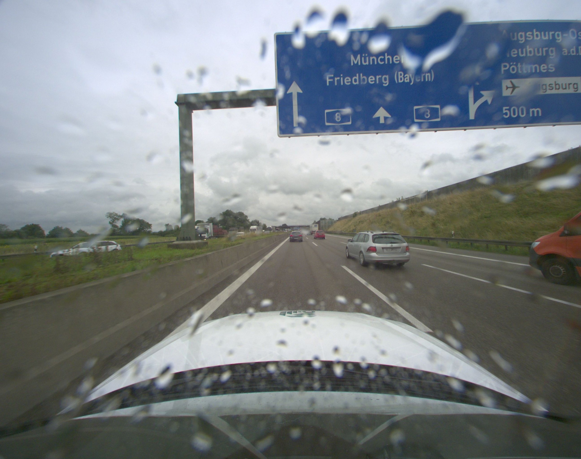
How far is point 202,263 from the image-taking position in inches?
224

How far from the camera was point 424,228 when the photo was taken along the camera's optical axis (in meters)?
30.2

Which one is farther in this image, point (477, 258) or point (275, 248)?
point (275, 248)

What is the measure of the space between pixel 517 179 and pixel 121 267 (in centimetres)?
3592

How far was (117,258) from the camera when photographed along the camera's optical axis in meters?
5.15

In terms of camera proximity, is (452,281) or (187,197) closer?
(452,281)

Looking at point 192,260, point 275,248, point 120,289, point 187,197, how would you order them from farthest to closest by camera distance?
1. point 275,248
2. point 187,197
3. point 192,260
4. point 120,289

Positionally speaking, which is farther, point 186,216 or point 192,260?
point 186,216

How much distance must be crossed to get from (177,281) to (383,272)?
20.8 feet

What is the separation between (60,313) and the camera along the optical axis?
7.45 feet

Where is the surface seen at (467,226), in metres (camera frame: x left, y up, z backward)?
(-17.76, 0.13, -22.37)

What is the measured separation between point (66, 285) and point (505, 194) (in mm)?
32900

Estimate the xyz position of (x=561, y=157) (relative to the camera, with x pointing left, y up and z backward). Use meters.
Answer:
(-25.30, 6.64, -20.58)

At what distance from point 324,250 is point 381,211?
4911 cm

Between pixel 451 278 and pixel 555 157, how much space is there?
86.6 feet

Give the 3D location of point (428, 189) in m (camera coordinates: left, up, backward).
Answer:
(-25.79, 7.25, -41.86)

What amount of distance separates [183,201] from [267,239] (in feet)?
30.9

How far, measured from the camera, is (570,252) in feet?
18.1

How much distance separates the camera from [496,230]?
18.4 m

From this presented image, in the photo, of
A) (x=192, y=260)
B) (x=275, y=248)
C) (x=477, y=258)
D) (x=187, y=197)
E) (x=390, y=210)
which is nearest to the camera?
(x=192, y=260)

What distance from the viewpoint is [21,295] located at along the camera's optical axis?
2.21 meters

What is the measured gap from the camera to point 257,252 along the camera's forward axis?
12924 mm

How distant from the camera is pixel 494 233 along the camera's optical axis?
60.6ft
